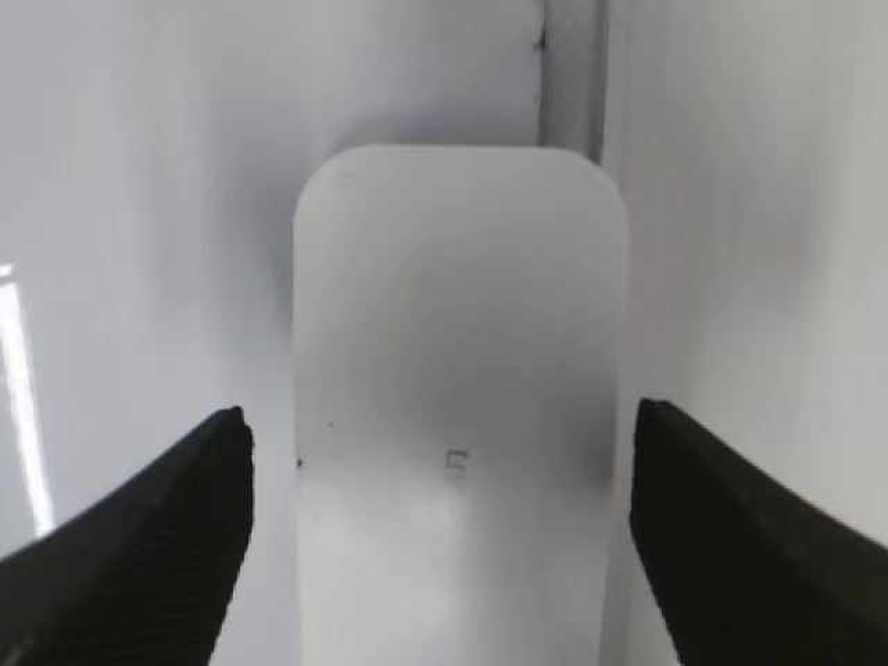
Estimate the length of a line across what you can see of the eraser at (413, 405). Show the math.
True size ≈ 6.2 cm
Edge pixels: (296, 405), (616, 405)
Size in the image = 616 - 296 = 320 px
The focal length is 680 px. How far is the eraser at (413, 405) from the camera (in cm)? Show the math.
Distance from the camera = focal length × true size / size in the image = 680 × 6.2 / 320 = 13.2 cm
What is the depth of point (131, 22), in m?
0.150
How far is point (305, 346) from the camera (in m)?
0.130
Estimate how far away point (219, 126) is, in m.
0.154
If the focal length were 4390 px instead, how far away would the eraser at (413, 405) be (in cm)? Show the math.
Distance from the camera = focal length × true size / size in the image = 4390 × 6.2 / 320 = 85.1 cm
